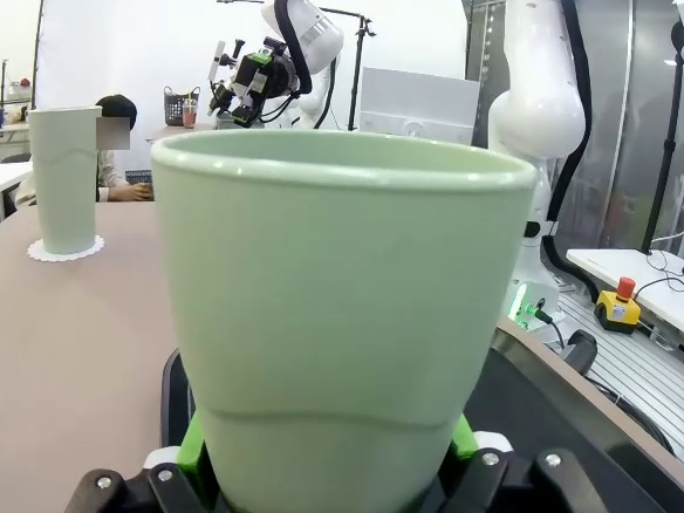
- the held mint cup located at (337, 329) camera depth: 0.06 metres
- additional distance the surface at (68, 68) beyond the surface at (370, 462): 2.22 metres
- farther one between the surface at (647, 196) and the surface at (411, 81): the surface at (647, 196)
- estimated 3D distance, the surface at (68, 68) to the held mint cup located at (337, 329): 3.20 metres
